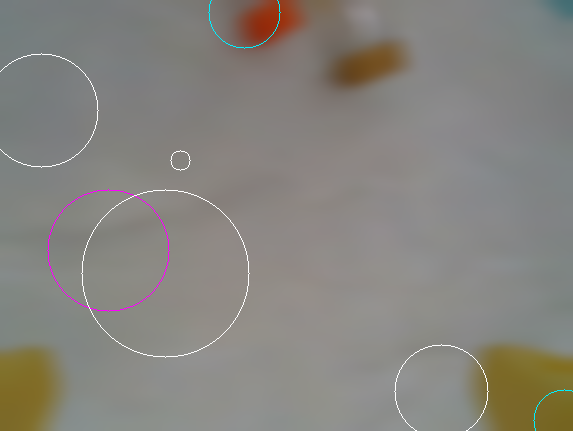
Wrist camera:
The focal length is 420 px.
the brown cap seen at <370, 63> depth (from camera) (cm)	24.6
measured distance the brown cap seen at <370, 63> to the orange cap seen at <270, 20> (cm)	6.3
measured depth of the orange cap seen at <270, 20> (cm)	22.8
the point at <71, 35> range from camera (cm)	20.4
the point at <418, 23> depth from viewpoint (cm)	32.2
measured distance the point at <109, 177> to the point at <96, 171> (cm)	0.7
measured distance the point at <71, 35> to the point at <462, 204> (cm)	28.4
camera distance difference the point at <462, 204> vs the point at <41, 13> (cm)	12.9
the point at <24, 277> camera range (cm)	18.6
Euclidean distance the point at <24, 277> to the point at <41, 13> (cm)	12.9
